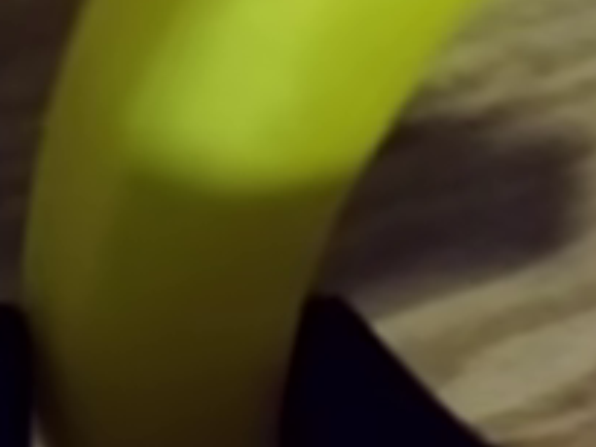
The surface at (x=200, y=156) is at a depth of 11.1 centimetres.
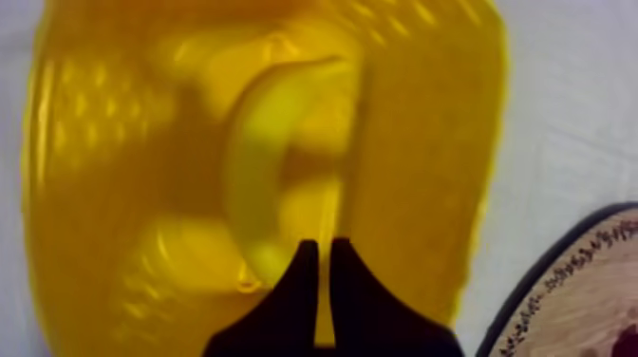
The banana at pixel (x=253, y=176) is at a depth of 22.6 centimetres.
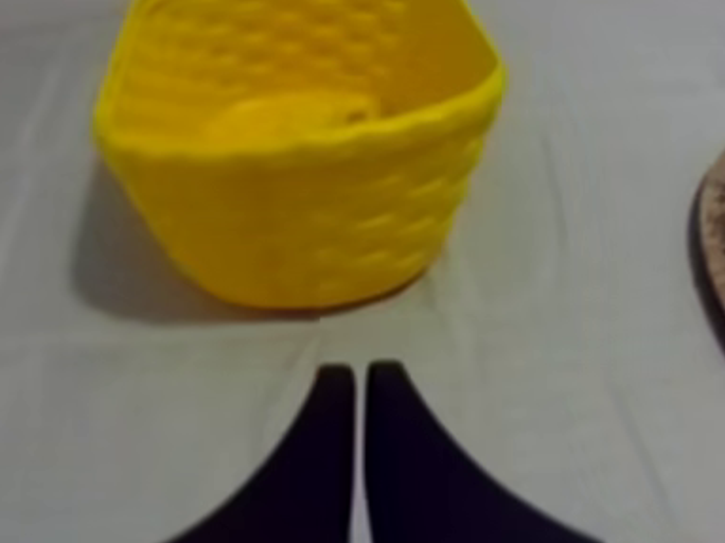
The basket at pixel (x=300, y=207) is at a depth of 31.4 centimetres.
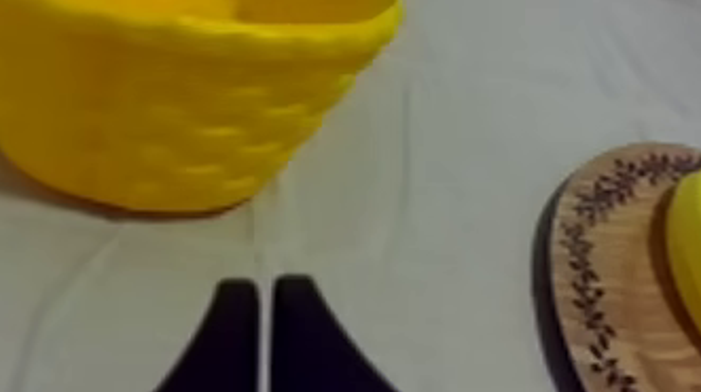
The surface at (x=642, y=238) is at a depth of 46.6 centimetres.
